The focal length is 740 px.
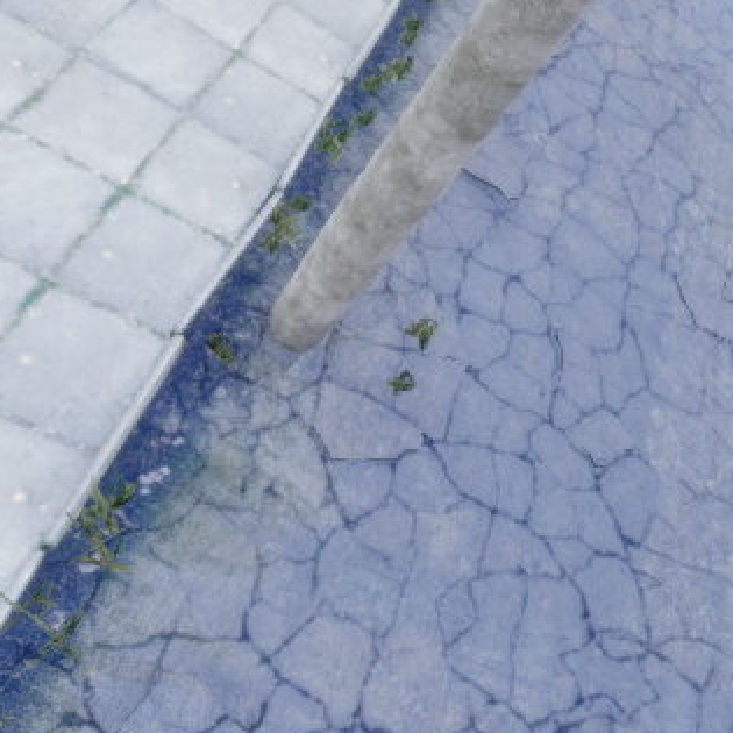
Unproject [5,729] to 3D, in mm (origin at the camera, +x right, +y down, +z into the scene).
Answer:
(-2005, 2033, 5237)

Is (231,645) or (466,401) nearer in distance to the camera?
(231,645)

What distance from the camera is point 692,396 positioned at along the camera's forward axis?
26.5ft

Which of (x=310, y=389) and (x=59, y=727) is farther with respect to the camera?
(x=310, y=389)

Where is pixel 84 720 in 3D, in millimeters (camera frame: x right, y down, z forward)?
(-1622, 2076, 5370)

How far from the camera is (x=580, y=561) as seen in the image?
689 cm

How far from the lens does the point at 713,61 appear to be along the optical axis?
35.6 feet

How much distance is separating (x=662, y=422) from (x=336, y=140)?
4.51 meters

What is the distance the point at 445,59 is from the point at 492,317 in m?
4.09

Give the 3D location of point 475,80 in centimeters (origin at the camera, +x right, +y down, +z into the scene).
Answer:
(54, -142, 350)

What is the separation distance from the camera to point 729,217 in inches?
374

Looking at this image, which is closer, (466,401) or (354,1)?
(466,401)

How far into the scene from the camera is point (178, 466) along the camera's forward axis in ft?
19.7

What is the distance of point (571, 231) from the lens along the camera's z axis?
8.29 m

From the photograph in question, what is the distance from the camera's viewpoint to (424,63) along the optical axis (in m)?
8.39

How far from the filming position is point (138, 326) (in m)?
6.26

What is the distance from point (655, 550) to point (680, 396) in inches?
69.8

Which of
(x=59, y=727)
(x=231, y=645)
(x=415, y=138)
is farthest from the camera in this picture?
(x=231, y=645)

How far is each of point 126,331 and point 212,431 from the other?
3.34 feet

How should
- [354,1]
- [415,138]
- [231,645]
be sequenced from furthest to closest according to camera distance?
[354,1] → [231,645] → [415,138]

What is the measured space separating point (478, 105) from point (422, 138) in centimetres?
44

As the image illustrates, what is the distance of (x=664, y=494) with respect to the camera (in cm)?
747

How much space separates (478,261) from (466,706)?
3965mm
